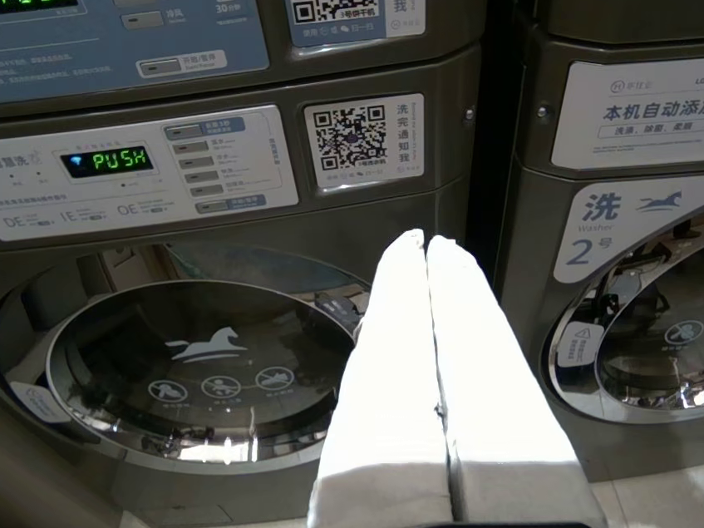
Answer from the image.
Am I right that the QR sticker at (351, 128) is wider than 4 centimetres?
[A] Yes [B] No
A
